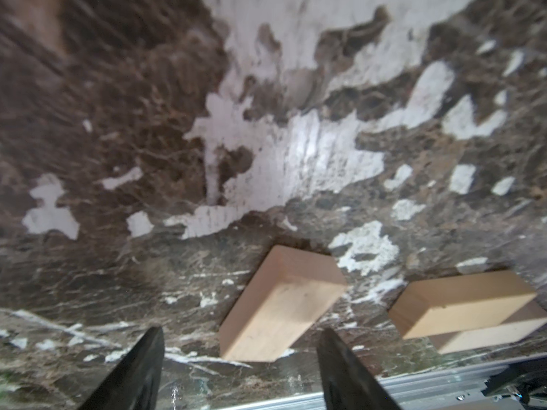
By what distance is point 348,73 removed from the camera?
0.06m

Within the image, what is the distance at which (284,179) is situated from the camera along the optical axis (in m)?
0.07

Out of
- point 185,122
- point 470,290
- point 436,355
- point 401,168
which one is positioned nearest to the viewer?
point 185,122

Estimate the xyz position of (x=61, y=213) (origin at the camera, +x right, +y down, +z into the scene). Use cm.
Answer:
(-6.1, 0.2, 6.2)

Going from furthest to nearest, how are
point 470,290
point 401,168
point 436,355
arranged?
1. point 436,355
2. point 470,290
3. point 401,168

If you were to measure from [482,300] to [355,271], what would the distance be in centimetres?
6.5

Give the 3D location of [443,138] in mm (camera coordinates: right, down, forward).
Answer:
(50, -19, 82)

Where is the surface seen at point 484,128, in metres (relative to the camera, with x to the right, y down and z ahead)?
(0.063, -0.022, 0.083)

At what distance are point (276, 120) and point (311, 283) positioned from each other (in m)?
0.05

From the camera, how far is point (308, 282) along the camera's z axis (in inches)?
3.40

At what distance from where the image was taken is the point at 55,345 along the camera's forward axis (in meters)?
0.10

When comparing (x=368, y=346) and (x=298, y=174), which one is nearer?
(x=298, y=174)

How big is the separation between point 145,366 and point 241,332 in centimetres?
3.7

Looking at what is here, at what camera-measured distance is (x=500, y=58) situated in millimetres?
70

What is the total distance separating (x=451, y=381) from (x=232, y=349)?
0.30 metres

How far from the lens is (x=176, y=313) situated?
0.10 m

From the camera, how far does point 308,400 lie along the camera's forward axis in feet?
0.76

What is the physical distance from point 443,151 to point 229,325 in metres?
0.10

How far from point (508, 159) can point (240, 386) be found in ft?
0.63

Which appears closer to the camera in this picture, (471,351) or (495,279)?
(495,279)

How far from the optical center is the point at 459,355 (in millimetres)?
236

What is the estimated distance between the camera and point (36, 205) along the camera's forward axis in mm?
59

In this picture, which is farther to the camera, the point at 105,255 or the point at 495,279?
the point at 495,279
